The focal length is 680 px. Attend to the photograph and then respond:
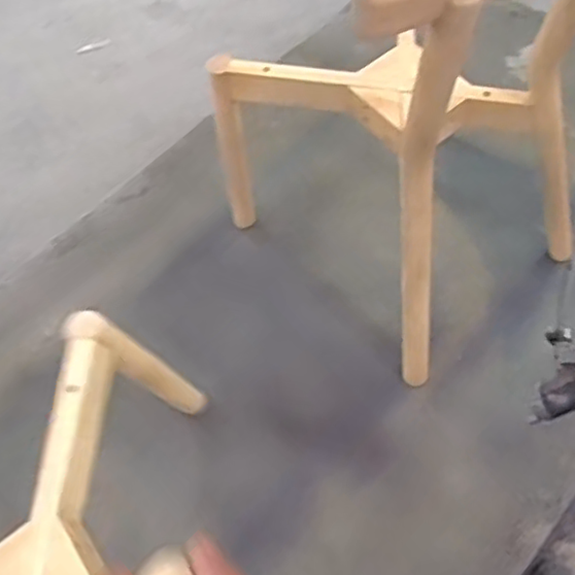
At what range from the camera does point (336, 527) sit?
1.058m

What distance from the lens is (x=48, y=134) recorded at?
2.192 m

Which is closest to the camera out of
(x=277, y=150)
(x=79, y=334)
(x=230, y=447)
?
(x=79, y=334)

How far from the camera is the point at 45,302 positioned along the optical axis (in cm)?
136.5

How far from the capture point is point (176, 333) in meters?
1.297

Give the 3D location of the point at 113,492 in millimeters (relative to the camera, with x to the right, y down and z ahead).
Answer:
(-261, 308, 1099)

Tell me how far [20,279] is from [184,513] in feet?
2.012

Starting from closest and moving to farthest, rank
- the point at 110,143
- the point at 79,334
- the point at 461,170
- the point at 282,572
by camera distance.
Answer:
the point at 79,334
the point at 282,572
the point at 461,170
the point at 110,143

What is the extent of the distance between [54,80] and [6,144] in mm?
270

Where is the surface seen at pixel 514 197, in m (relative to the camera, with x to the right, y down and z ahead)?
(0.429, -0.170, 1.232)

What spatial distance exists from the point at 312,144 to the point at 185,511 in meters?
0.733

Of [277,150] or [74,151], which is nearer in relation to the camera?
[277,150]

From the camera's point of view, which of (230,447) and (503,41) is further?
(503,41)

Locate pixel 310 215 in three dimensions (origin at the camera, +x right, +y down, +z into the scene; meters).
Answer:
(0.048, -0.145, 1.351)

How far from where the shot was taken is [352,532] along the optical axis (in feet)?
3.454

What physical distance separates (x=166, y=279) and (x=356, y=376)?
0.434 m

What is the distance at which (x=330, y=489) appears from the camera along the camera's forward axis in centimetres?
108.7

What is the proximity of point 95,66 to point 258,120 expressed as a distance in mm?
1061

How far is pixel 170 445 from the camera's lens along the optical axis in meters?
1.151

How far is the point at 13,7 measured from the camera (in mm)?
2425

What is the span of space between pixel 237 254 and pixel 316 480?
1.578ft

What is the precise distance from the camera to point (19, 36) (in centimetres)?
236.5

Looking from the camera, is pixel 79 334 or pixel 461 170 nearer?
pixel 79 334
